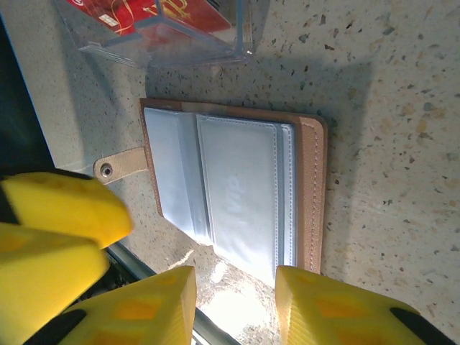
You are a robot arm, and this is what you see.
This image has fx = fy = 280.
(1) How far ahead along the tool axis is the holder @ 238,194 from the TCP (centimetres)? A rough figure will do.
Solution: Approximately 7cm.
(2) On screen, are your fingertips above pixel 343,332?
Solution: Yes.
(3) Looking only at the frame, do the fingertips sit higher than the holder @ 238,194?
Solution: No.
